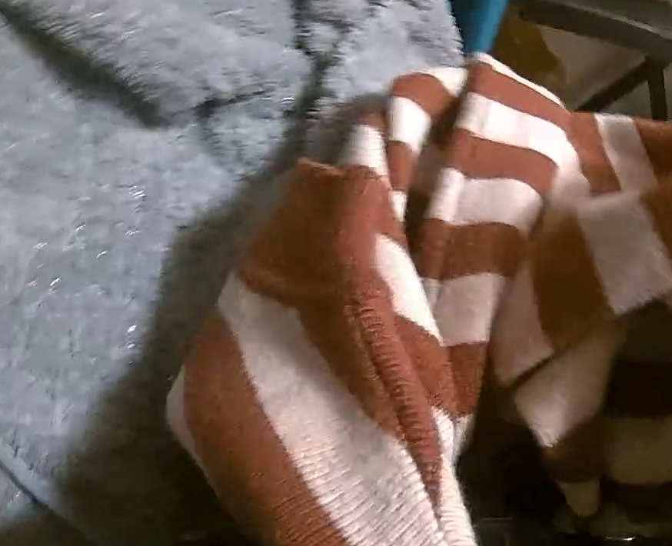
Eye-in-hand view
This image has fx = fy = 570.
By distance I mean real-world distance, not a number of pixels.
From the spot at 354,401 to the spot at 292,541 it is 22 mm.
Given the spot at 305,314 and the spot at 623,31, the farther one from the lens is the spot at 623,31.
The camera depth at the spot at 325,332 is 89 mm.
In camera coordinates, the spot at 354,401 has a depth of 82 mm.
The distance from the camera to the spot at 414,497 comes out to 73 mm.
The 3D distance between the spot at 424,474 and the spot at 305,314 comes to 32 mm.
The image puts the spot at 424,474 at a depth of 75 mm.
